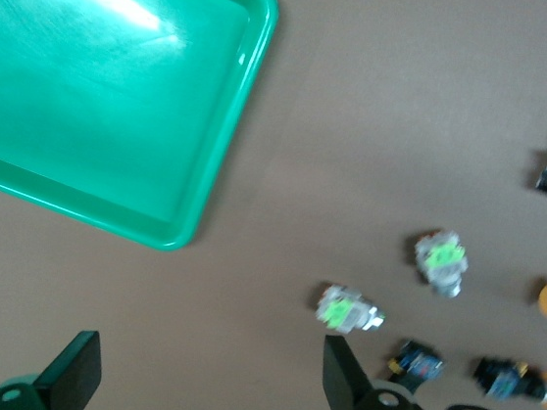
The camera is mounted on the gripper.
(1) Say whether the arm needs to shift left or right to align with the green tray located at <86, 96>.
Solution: Left.
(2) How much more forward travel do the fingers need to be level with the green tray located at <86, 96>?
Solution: 7.6 in.
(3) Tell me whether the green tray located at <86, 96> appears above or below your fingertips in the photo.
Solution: Above.
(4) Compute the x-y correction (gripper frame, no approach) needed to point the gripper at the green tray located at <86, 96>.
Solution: Left: 4.9 in, up: 6.0 in.
